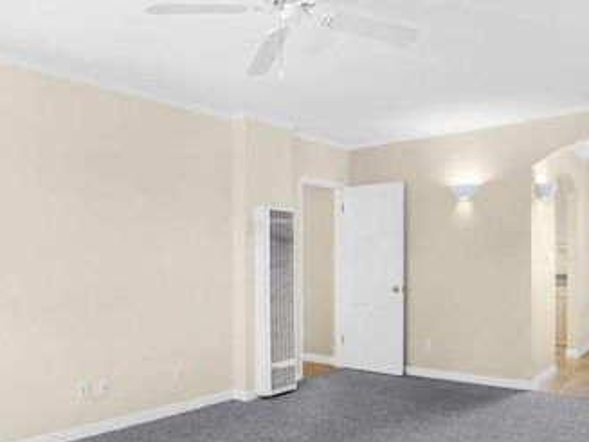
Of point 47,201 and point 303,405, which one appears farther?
point 303,405

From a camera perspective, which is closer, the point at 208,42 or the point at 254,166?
the point at 208,42

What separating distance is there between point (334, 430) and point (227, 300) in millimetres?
1622

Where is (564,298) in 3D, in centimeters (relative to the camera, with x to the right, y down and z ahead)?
(361, 104, 776)

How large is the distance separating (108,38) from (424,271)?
397 cm

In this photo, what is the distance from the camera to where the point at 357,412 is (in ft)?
15.6

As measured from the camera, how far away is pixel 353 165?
22.7ft

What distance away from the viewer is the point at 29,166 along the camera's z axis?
13.0 ft

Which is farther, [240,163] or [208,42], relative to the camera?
[240,163]

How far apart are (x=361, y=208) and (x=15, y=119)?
3.77 metres

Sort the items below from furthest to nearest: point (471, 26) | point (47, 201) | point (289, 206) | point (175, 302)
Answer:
point (289, 206), point (175, 302), point (47, 201), point (471, 26)

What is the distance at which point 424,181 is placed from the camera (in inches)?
249

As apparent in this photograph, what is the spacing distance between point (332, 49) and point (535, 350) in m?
3.56

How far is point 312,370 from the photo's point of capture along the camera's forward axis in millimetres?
6525

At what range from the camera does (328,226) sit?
7144 mm

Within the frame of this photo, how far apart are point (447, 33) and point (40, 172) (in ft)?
9.11

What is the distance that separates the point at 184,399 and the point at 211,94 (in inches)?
99.1

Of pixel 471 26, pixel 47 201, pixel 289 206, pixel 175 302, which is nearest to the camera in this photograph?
pixel 471 26

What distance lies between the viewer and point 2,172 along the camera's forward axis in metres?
3.83

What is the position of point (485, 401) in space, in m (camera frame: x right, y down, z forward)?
(1.67, 1.58, 5.03)

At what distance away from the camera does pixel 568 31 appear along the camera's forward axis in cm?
348

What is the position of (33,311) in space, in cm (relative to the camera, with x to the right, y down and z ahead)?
(-175, 61, 393)

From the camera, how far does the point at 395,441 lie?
3974 millimetres
